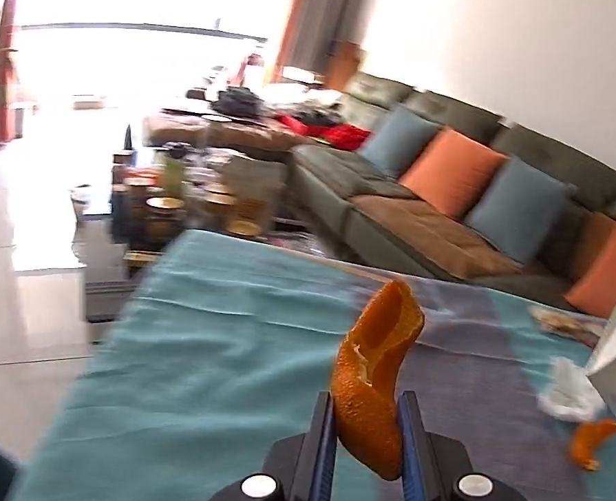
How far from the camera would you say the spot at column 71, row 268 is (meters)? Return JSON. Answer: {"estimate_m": 1.65}
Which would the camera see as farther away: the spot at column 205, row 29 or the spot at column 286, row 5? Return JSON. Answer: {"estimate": "spot at column 205, row 29"}
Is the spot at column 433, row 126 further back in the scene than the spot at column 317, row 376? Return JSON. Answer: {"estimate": true}
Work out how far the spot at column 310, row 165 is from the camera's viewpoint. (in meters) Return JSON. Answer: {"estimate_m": 2.31}
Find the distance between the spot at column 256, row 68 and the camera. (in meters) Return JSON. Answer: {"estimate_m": 3.76}
